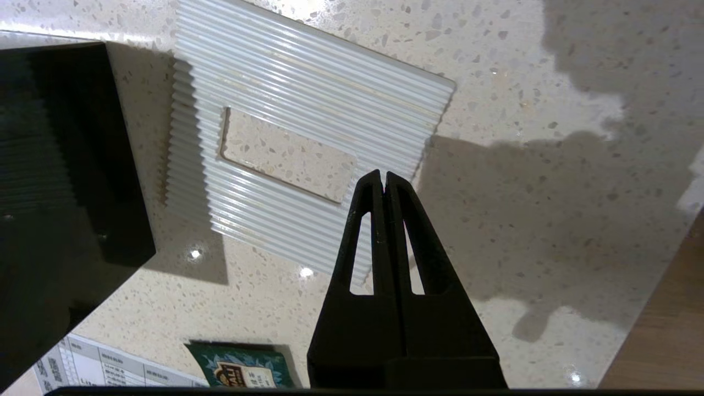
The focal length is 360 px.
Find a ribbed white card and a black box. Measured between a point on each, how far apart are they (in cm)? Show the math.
Ribbed white card: at (308, 110), depth ≈ 17.2 cm
Black box: at (60, 182), depth ≈ 16.6 cm
Offset in the image plane ≈ 12.0 cm
Depth offset = 17.2 - 16.6 = 0.6 cm
Distance = √(offset in the image plane² + depth offset²) = √(12.0² + 0.6²) = 12.0 cm
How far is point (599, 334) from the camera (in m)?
0.20
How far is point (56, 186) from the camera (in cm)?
16.5
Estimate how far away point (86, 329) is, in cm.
29.8
